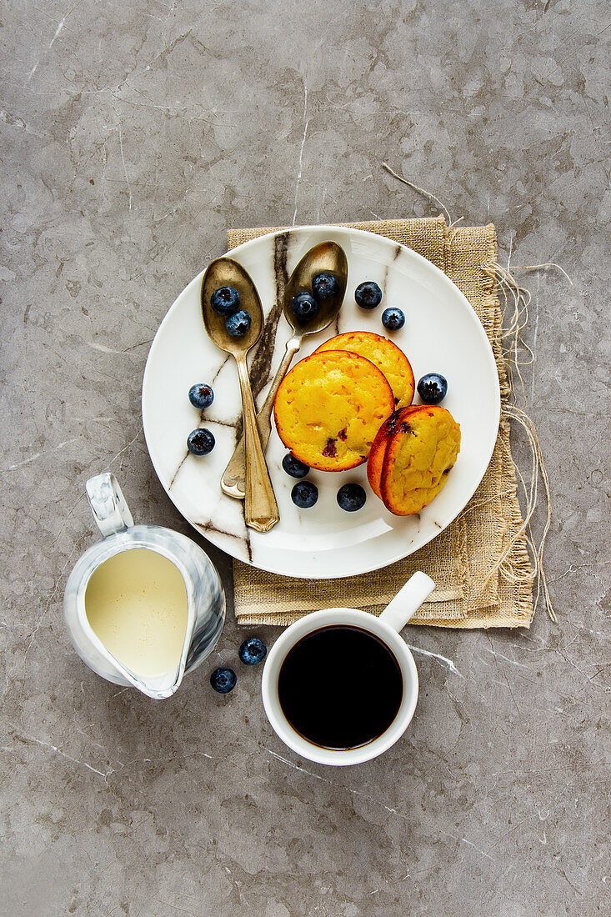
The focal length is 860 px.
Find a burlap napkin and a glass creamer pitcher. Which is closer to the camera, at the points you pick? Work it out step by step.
Burlap napkin: at (475, 528), depth ≈ 51.1 cm
Glass creamer pitcher: at (140, 599), depth ≈ 45.6 cm
Compare the depths: 45.6 < 51.1
Closer: glass creamer pitcher
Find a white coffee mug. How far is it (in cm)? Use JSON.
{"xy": [373, 627], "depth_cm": 45.3}
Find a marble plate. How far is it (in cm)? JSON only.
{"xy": [321, 523], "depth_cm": 49.3}
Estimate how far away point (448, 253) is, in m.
0.51
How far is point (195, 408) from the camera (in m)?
0.49
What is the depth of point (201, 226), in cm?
52.3
